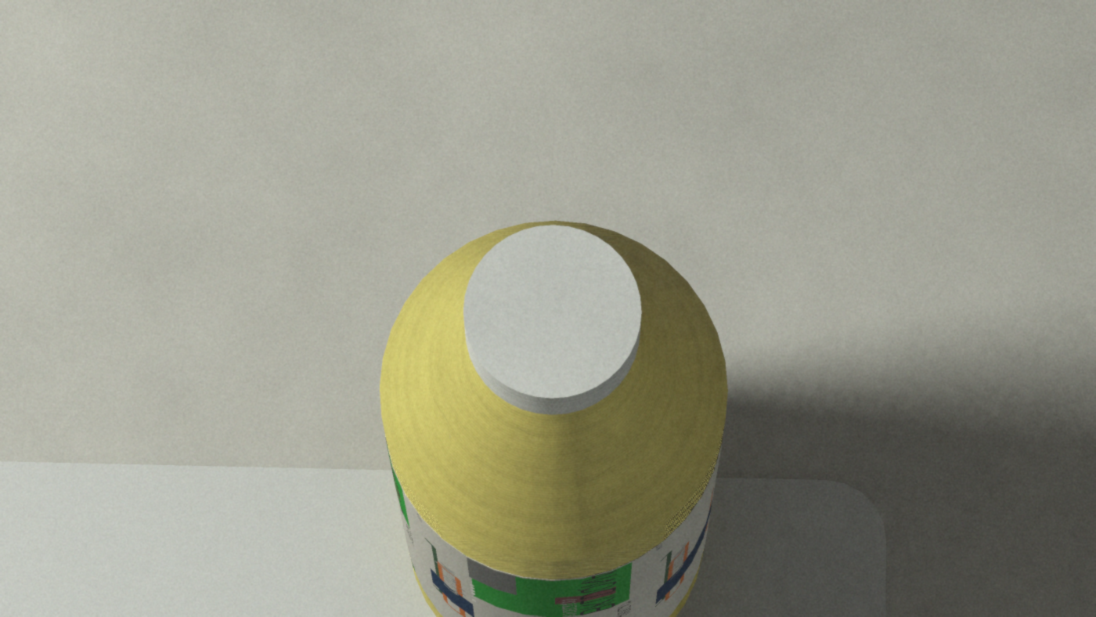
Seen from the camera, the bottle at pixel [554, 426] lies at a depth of 73 centimetres.
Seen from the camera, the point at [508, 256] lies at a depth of 72 centimetres.
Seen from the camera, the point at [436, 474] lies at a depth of 76 centimetres.
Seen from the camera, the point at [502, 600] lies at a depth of 81 centimetres.
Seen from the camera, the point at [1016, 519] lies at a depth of 90 centimetres.
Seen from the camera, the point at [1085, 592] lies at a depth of 90 centimetres.
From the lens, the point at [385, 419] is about 77 centimetres away.
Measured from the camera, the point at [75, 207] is 92 centimetres away.
